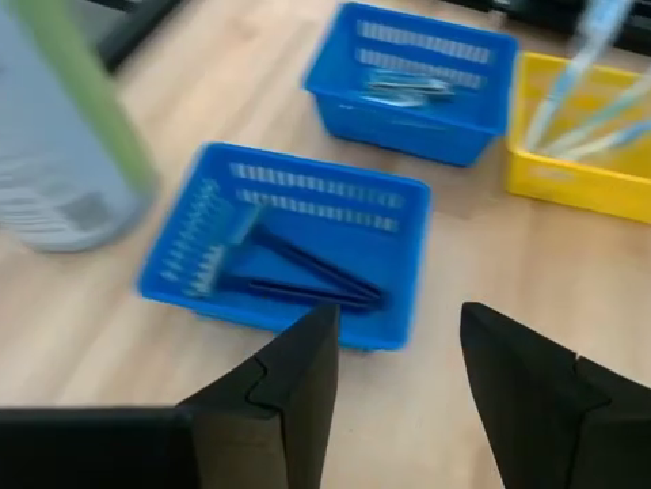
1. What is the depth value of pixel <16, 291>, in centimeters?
31.6 centimeters.
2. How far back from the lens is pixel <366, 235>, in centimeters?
32.5 centimeters.
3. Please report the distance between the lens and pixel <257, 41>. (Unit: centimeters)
44.0 centimeters.
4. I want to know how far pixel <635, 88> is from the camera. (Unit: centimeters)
31.1 centimeters.
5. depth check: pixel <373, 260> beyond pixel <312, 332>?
Yep.
